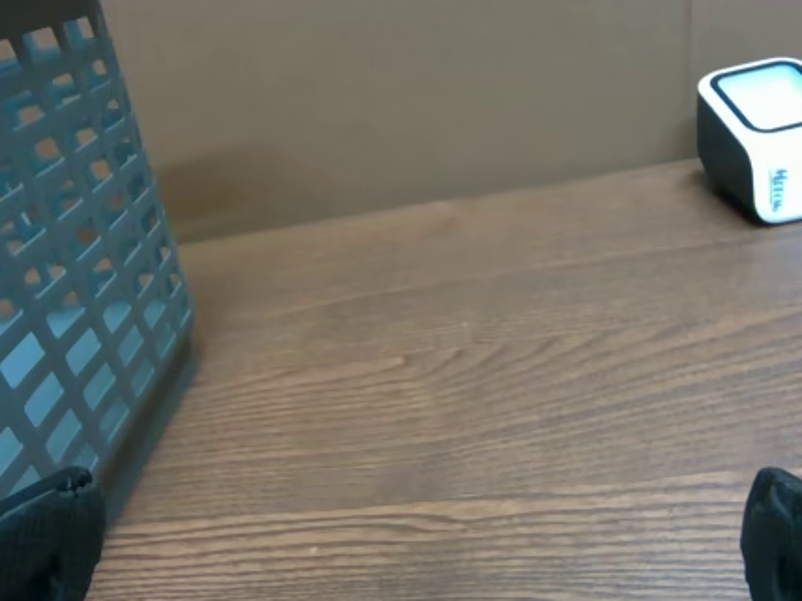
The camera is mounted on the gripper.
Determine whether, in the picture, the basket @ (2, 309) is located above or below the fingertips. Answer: above
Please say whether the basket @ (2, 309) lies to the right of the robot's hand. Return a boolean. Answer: false
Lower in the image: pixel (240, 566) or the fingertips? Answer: pixel (240, 566)
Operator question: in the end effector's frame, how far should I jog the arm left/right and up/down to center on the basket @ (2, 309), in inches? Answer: 6.9 inches left; 2.0 inches down
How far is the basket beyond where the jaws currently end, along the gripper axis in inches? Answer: 6.1 inches
